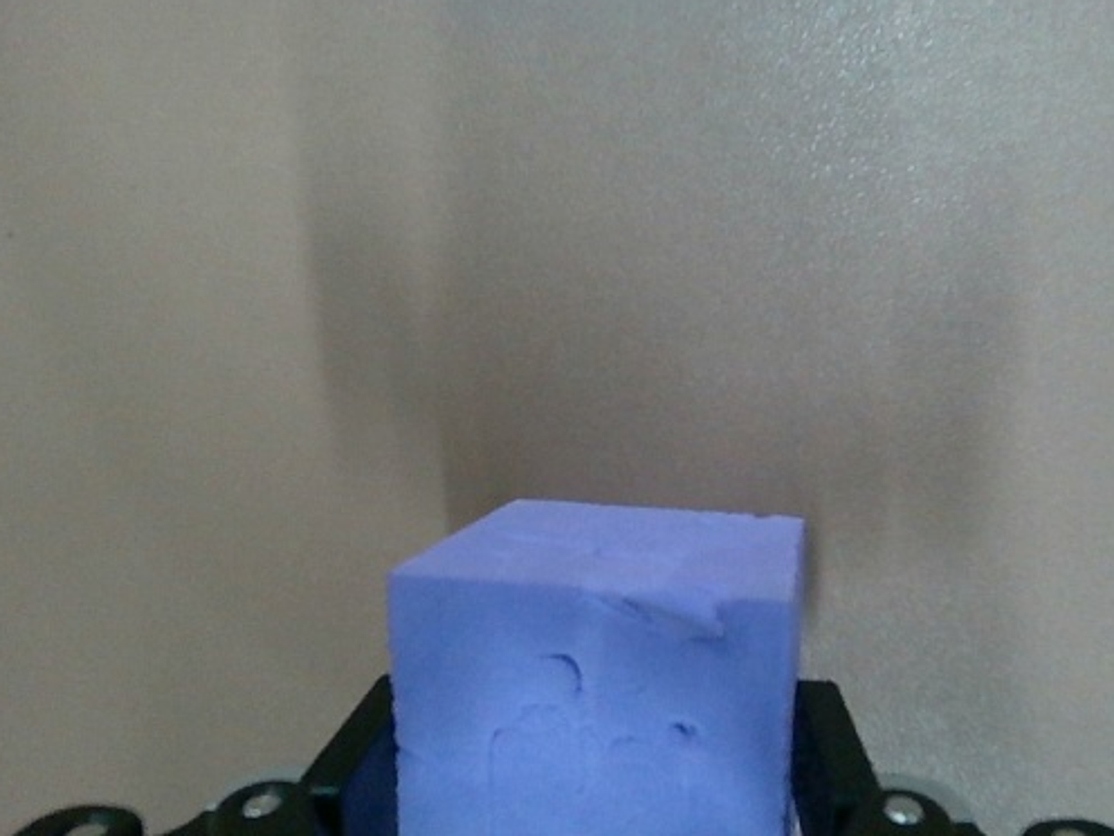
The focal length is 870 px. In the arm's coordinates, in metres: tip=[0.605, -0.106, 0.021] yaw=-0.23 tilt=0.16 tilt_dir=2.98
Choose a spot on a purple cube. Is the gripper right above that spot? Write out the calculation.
Purple cube: pixel (596, 731)
Where the gripper would land: (608, 743)
Error right in the picture ≈ 0.006 m
Error up in the picture ≈ 0.018 m
Picture right, in the arm's axes = (cos(yaw), sin(yaw)) = (cos(-0.23), sin(-0.23)) = (0.974, -0.228)
Picture up, in the arm's axes = (-sin(yaw), cos(yaw)) = (0.228, 0.974)
Move = error right × picture right + error up × picture up = 0.006 × (0.974, -0.228) + 0.018 × (0.228, 0.974) = (0.010, 0.016) m
New position = tip + move = (0.605, -0.106) + (0.010, 0.016) = (0.615, -0.090) m
Distance to move = √(0.010² + 0.016²) = 0.019 m
Lined up (within 0.02 m)? 0.019 < 0.02, so yes
